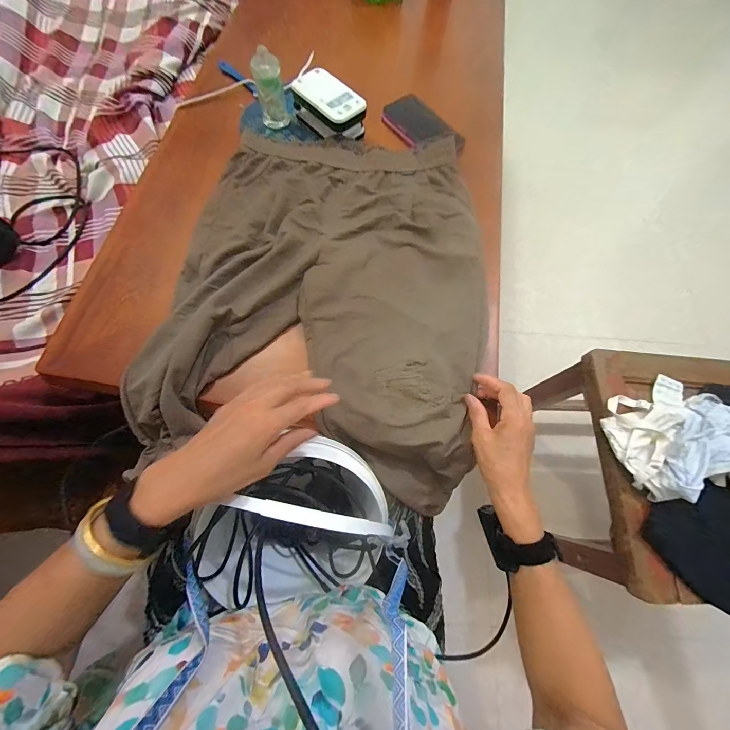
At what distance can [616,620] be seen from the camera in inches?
30.64

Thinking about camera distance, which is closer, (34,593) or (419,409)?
(34,593)

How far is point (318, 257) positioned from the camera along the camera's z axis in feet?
1.581

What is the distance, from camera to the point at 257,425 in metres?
0.285

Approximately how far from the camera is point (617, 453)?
0.472 meters

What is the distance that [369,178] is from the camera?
0.544 m

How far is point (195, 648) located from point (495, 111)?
87.1 cm

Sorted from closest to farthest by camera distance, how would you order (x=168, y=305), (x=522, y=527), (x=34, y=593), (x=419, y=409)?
(x=34, y=593)
(x=522, y=527)
(x=419, y=409)
(x=168, y=305)

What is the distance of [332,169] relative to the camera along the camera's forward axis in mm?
548

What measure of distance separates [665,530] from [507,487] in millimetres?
308

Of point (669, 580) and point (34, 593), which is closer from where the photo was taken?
point (34, 593)

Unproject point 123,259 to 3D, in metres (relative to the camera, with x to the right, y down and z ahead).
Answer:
(-0.359, -0.156, 0.477)

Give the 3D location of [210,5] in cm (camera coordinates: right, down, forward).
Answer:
(-37.1, -86.2, 77.1)

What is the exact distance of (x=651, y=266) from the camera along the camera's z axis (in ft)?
3.893

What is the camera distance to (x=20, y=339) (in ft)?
1.709

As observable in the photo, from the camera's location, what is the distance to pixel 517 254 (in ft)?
3.654

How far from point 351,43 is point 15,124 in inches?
29.52

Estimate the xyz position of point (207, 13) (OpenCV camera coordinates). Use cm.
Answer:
(-37.5, -83.9, 76.7)

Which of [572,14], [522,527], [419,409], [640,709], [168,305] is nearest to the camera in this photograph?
[522,527]

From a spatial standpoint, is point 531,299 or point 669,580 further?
point 531,299

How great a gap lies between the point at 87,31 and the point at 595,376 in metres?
1.381

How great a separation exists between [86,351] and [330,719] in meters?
0.486

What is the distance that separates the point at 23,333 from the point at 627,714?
1440 millimetres
